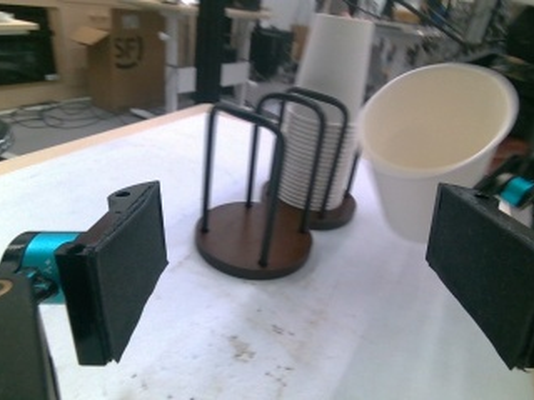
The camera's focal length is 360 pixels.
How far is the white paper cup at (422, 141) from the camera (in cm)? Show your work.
Actual size ≈ 8.4 cm
Edges: (379, 192), (485, 68)
Size in the image = √((485 − 379)² + (192 − 68)²) = 163 px
Distance = focal length × actual size / size in the image = 360 × 8.4 / 163 = 18.6 cm
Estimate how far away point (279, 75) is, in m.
3.63
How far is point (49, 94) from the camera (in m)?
2.55
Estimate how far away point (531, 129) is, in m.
0.21
